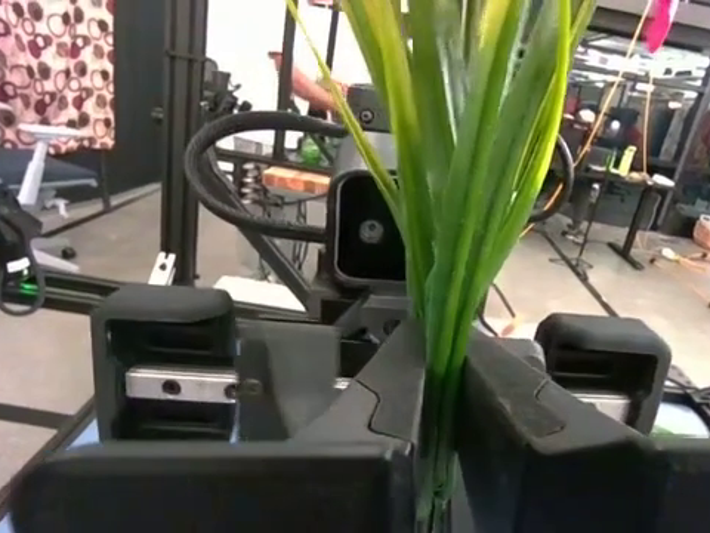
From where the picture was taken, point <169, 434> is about 17.2cm away.
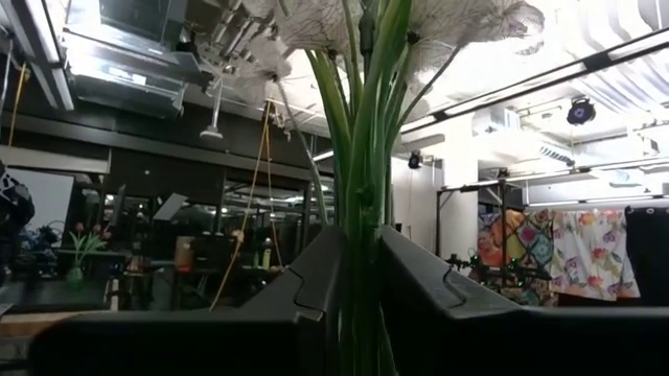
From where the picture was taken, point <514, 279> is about 342.7cm away.
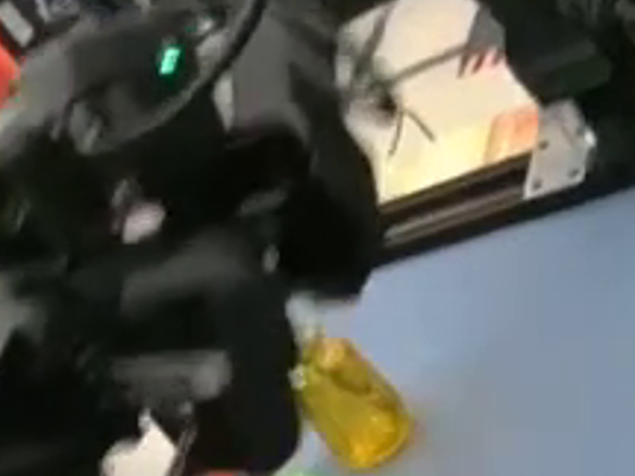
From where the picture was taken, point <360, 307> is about 84.9cm away.
